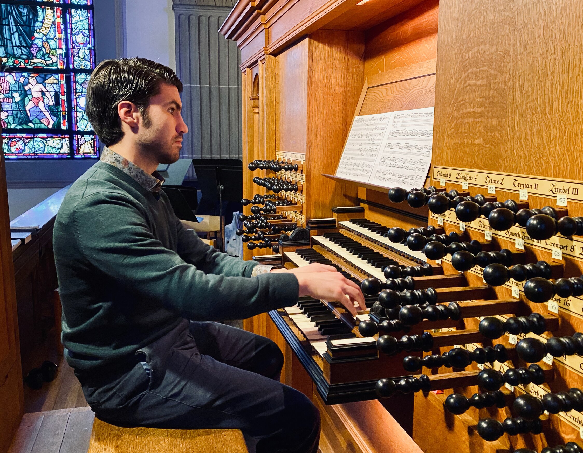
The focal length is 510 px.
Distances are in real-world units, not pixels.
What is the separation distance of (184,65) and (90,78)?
613 cm

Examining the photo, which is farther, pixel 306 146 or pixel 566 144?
pixel 306 146

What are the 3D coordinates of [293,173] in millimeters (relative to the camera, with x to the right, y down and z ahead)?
(14, -311, 2986)

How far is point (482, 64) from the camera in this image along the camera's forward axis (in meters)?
1.26

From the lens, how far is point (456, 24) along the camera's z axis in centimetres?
136

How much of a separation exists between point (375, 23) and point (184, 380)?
1.91m

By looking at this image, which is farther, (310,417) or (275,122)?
(275,122)

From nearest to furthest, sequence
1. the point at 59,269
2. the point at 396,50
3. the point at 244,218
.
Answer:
the point at 59,269
the point at 396,50
the point at 244,218

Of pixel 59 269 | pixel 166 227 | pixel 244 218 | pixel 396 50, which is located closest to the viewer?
pixel 59 269

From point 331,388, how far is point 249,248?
5.73 ft

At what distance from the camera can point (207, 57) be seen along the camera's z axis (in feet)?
25.2

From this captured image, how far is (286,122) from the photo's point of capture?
3200 mm

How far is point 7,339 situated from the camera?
9.08 feet

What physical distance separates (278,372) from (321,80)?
1491 millimetres

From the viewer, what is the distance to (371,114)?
252cm

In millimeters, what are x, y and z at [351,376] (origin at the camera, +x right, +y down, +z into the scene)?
(173, 432, 1465)

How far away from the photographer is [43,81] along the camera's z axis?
23.8ft

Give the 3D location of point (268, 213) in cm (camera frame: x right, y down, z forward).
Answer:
(-14, -8, 320)

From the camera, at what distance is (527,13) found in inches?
44.1

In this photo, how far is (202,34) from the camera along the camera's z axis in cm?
756

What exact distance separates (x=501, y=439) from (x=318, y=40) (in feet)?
6.70

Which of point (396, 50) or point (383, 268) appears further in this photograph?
point (396, 50)

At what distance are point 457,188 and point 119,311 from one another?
42.1 inches
